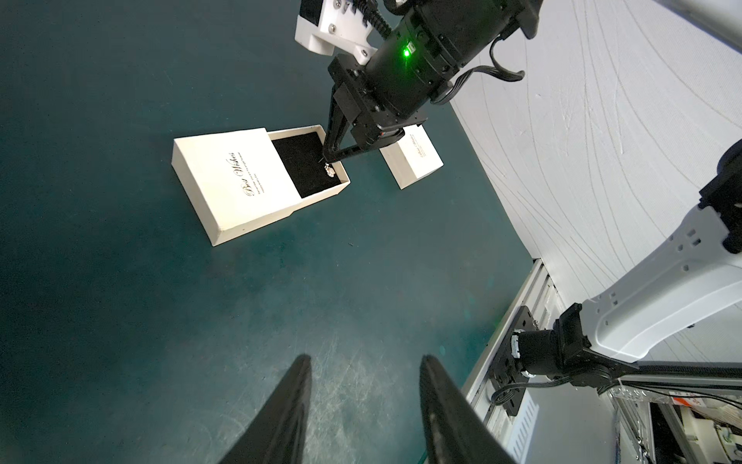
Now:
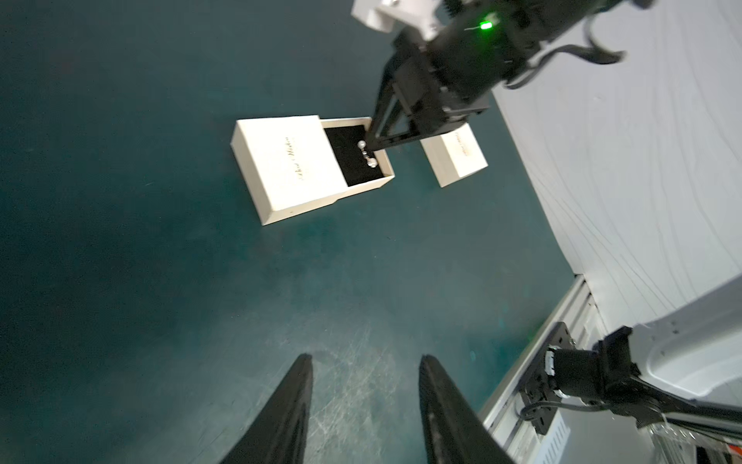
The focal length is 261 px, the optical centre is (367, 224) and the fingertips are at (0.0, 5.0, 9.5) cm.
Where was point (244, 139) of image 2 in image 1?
[183, 158]
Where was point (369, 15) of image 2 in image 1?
[310, 41]
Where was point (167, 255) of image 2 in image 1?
[101, 290]
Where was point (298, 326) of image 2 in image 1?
[258, 348]
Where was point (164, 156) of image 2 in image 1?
[92, 182]
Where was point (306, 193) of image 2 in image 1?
[257, 209]
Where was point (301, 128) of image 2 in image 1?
[247, 142]
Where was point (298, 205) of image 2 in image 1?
[250, 221]
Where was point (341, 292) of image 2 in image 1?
[304, 306]
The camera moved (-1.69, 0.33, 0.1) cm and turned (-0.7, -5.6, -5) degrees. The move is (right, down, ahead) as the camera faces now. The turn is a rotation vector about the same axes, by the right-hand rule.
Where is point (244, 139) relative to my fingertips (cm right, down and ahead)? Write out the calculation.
Same point in image 1: (183, 158)
Lens distortion: small
Corrected for the turn = (183, 158) rotated by (0.7, 5.6, 5) degrees = (224, 145)
Shift in x = 224 - 244 = -20 px
Pixels from centre = 224 - 367 = -143 px
Depth = (focal length * move right - pixels from centre * move ahead) / shift = (261 * (-1.69) - (-143) * 0.1) / (-20) = (-441.09 - (-14.3)) / (-20) = -426.79 / (-20) = 21.3 cm
Right of the camera ~ -10.1 cm
Down from the camera ~ -6.6 cm
From the fingertips = (right, down, depth) - fingertips = (-10.1, -6.6, 21.3) - (0.0, 5.0, 9.5) = (-10.1, -11.6, 11.8) cm
Between the fingers? no
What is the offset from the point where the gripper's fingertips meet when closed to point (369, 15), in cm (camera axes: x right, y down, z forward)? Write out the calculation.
Same point in image 1: (310, 41)
Lens distortion: small, but non-square pixels can throw off triangulation
Estimated depth ~ 21.2 cm
Right of the camera ~ 0.2 cm
Down from the camera ~ -16.0 cm
From the fingertips = (right, down, depth) - fingertips = (0.2, -16.0, 21.2) - (0.0, 5.0, 9.5) = (0.2, -21.0, 11.7) cm
Between the fingers? no
